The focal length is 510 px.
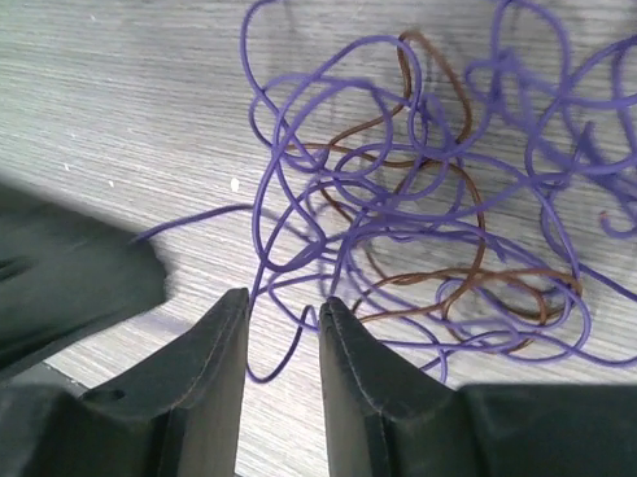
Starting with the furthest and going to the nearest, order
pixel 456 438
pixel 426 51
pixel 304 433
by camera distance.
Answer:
pixel 304 433, pixel 426 51, pixel 456 438

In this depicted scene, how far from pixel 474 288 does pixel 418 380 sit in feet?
0.336

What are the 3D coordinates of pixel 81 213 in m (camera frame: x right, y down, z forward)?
(-0.058, -0.006, 0.120)

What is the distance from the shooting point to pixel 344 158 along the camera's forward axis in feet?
0.594

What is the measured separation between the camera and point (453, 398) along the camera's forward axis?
0.038m

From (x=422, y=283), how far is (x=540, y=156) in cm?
6.1

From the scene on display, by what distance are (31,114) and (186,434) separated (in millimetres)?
257

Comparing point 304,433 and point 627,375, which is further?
point 304,433

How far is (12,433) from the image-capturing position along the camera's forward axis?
0.031 m

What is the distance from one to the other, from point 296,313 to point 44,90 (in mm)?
170

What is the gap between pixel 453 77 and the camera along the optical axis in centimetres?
15.5

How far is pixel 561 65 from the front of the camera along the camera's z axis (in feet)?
0.460

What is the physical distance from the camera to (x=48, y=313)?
114 mm

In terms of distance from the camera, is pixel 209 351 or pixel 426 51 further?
pixel 426 51

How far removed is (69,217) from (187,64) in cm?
10.8

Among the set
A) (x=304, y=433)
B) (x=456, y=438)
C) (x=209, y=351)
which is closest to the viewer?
(x=456, y=438)

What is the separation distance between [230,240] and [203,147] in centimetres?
4.3

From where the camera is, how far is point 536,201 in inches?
6.21

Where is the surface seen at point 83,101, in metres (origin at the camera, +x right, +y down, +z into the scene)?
(-0.113, -0.066, 0.238)

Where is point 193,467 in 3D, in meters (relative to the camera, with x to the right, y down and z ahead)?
(-0.017, 0.031, 0.068)

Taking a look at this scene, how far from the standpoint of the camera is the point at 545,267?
16.2 centimetres

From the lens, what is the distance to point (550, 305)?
169 millimetres

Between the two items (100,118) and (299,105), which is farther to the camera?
(100,118)
